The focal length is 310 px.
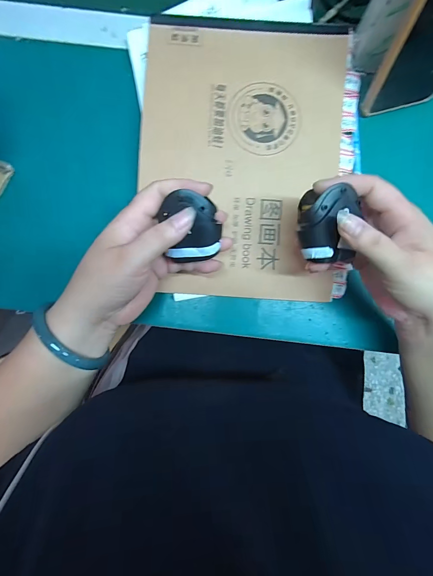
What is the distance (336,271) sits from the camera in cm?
32.9

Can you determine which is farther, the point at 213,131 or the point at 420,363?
the point at 213,131

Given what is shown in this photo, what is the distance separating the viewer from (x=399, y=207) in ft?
0.767

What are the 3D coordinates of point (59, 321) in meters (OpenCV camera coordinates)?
(-0.121, 0.026, 0.240)

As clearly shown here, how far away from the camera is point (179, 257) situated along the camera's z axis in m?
0.263

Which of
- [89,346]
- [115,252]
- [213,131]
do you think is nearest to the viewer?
[115,252]

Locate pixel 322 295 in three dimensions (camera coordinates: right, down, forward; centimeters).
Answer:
(11.2, 0.8, 32.8)

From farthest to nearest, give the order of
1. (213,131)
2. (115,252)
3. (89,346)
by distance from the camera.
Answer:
(213,131)
(89,346)
(115,252)

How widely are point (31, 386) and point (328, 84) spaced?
0.396 m

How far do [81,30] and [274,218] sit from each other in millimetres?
298

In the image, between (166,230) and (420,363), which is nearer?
(166,230)

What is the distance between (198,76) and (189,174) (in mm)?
103

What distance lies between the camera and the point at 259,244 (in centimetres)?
32.9

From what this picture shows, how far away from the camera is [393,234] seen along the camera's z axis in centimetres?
24.1

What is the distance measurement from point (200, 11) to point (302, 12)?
107mm

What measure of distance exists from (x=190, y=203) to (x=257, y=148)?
0.127m

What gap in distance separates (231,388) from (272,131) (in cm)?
26.3

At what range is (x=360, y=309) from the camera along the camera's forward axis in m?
0.327

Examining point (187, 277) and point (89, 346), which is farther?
point (187, 277)

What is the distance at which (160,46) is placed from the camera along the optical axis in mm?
318

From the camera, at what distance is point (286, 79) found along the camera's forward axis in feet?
1.059

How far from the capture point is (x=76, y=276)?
0.778ft

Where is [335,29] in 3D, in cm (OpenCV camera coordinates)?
(12.4, -27.0, 32.3)
